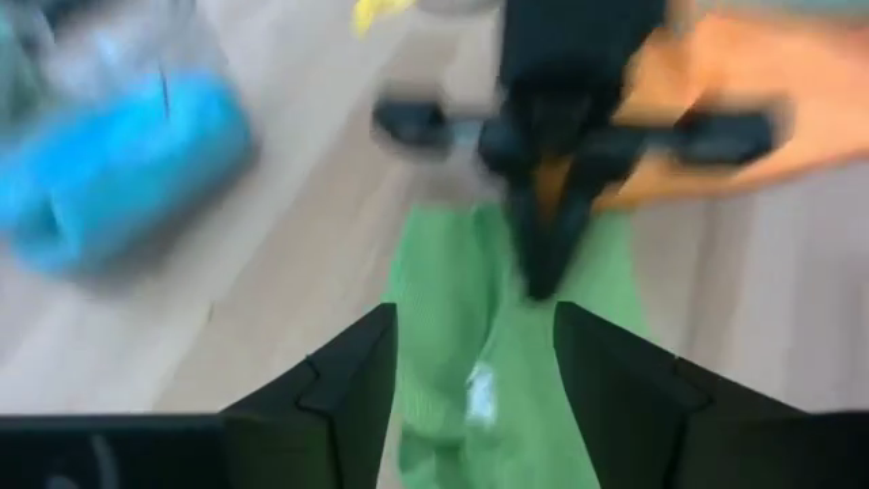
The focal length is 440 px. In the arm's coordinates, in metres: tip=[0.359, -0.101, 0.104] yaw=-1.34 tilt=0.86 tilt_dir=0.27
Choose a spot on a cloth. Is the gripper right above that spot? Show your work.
Cloth: at (490, 432)
Going straight down, the gripper lands at: (470, 403)
Error right in the picture ≈ 0.009 m
Error up in the picture ≈ -0.012 m
Picture right, in the arm's axes = (cos(yaw), sin(yaw)) = (cos(-1.34), sin(-1.34)) = (0.229, -0.973)
Picture up, in the arm's axes = (-sin(yaw), cos(yaw)) = (0.973, 0.229)
Move = error right × picture right + error up × picture up = 0.009 × (0.229, -0.973) + (-0.012) × (0.973, 0.229) = (-0.010, -0.012) m
Target = tip + move = (0.359, -0.101) + (-0.010, -0.012) = (0.349, -0.113) m
Distance to move = √((-0.010)² + (-0.012)²) = 0.016 m
Lined up (within 0.02 m)? 0.016 < 0.02, so yes
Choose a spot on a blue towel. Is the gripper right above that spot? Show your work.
Blue towel: at (128, 158)
Going straight down, the gripper lands at: (470, 403)
Error right in the picture ≈ -0.177 m
Error up in the picture ≈ 0.117 m
Picture right, in the arm's axes = (cos(yaw), sin(yaw)) = (cos(-1.34), sin(-1.34)) = (0.229, -0.973)
Picture up, in the arm's axes = (-sin(yaw), cos(yaw)) = (0.973, 0.229)
Move = error right × picture right + error up × picture up = -0.177 × (0.229, -0.973) + 0.117 × (0.973, 0.229) = (0.073, 0.199) m
Target = tip + move = (0.359, -0.101) + (0.073, 0.199) = (0.432, 0.098) m
Distance to move = √(0.073² + 0.199²) = 0.212 m
Lined up (within 0.02 m)? 0.212 ≥ 0.02, so no
